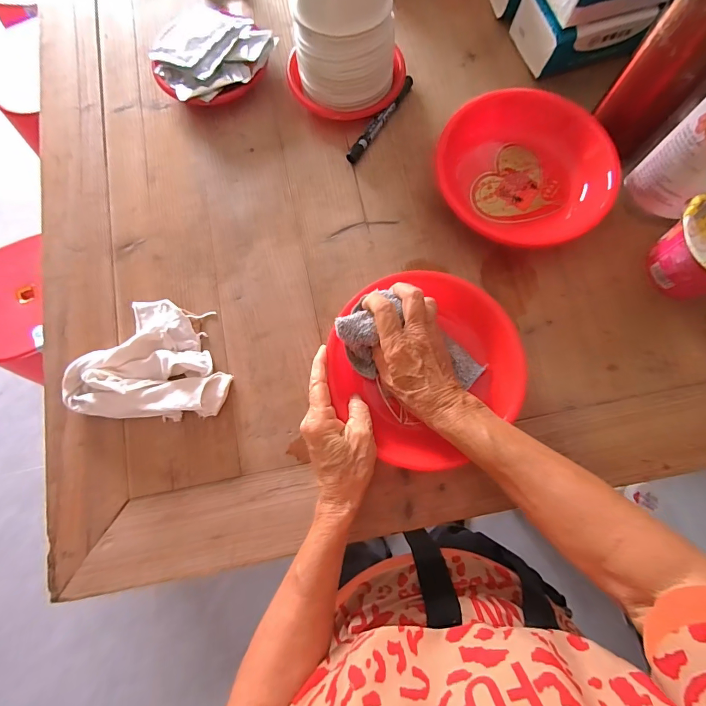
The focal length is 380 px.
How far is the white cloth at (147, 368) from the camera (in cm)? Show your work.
Edge pixels: (63, 376), (233, 376)
Real size parallel to the image plane ≈ 17.7 cm
Size in pixels = 233 - 63 = 170 px
Depth = focal length · real size / size in pixels = 380 · 17.7 / 170 = 39.6 cm
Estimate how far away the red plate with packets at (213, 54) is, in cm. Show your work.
Edge pixels: (233, 14), (180, 102)
Real size parallel to the image plane ≈ 12.8 cm
Size in pixels = √((233 - 180)² + (102 - 14)²) = 103 px
Depth = focal length · real size / size in pixels = 380 · 12.8 / 103 = 47.2 cm
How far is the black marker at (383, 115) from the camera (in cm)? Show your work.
Edge pixels: (412, 78), (348, 162)
Real size parallel to the image plane ≈ 13.0 cm
Size in pixels = √((412 - 348)² + (162 - 78)²) = 106 px
Depth = focal length · real size / size in pixels = 380 · 13.0 / 106 = 46.6 cm
